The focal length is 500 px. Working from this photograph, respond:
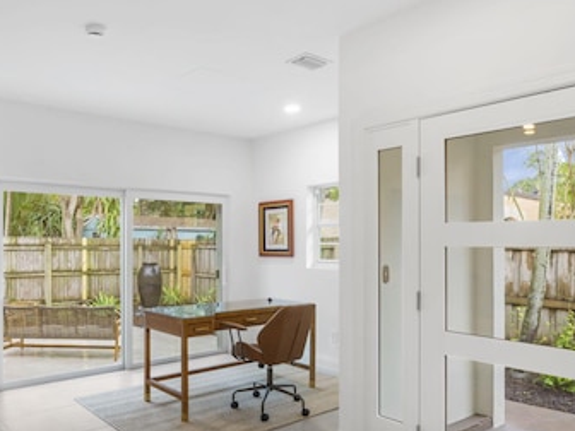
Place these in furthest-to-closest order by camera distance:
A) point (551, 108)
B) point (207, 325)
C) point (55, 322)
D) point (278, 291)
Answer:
point (278, 291) > point (55, 322) > point (207, 325) > point (551, 108)

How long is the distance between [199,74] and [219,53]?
1.42 ft

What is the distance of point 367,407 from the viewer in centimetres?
309

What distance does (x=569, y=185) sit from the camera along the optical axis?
2478 millimetres

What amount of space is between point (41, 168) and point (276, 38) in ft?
8.60

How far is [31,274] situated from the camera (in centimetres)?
455

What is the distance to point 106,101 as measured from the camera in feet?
14.6

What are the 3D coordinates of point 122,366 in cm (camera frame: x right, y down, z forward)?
(-175, 160, 503)

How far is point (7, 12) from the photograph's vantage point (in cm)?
269

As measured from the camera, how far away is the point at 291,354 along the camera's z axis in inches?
161

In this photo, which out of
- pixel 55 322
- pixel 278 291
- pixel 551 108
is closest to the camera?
pixel 551 108

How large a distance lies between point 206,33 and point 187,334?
2159 millimetres

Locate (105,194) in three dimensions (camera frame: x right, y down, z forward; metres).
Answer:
(-1.91, -0.22, 5.01)

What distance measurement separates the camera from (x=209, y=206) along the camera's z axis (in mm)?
5994

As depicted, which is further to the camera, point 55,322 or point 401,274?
point 55,322

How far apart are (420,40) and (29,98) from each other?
3.31 meters

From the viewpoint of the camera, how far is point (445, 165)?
283 centimetres

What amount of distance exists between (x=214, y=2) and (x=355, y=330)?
6.80 feet

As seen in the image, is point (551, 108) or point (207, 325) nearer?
point (551, 108)

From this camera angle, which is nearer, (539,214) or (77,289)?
(539,214)

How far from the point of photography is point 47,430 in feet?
11.0

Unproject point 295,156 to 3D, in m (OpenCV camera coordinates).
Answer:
(0.05, -0.66, 5.81)

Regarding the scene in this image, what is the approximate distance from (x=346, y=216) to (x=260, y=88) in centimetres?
165
